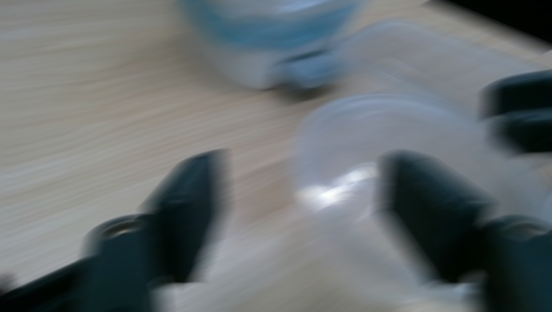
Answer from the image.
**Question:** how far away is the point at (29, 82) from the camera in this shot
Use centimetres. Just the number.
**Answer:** 25

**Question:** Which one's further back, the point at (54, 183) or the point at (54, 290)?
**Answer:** point at (54, 183)

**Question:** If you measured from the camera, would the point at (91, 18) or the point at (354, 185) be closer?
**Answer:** point at (354, 185)

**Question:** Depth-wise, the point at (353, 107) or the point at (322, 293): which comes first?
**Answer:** point at (322, 293)

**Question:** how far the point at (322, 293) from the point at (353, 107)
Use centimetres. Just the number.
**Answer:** 11

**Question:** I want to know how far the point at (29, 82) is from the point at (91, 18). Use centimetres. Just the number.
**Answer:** 15

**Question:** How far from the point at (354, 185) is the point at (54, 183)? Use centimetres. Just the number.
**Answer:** 20

